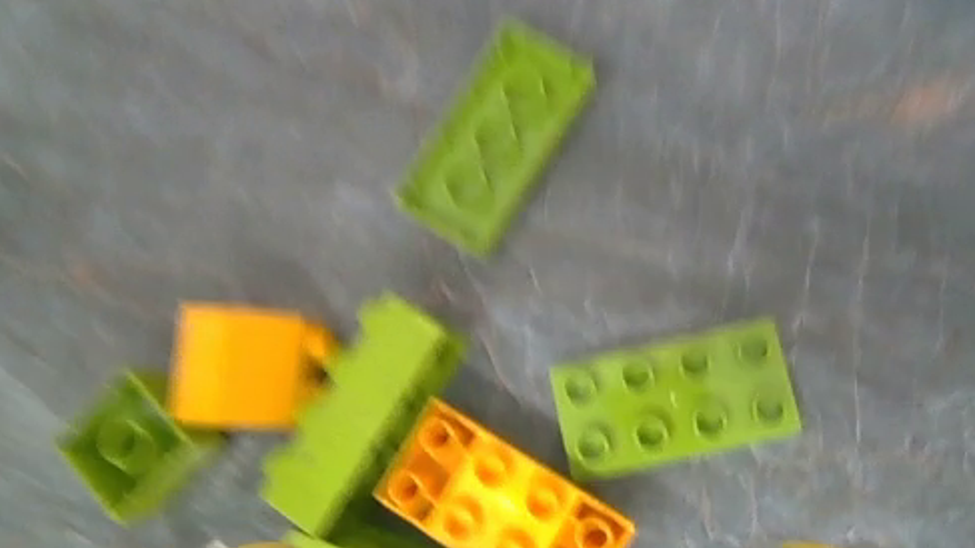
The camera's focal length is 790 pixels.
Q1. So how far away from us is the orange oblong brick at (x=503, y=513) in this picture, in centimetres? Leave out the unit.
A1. 20.7

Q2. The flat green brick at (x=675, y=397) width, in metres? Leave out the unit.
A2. 0.032

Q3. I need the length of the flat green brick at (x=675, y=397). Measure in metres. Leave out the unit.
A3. 0.064

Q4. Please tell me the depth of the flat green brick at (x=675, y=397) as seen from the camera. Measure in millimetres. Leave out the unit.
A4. 214

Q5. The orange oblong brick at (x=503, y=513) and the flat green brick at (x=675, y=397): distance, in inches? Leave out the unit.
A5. 2.2

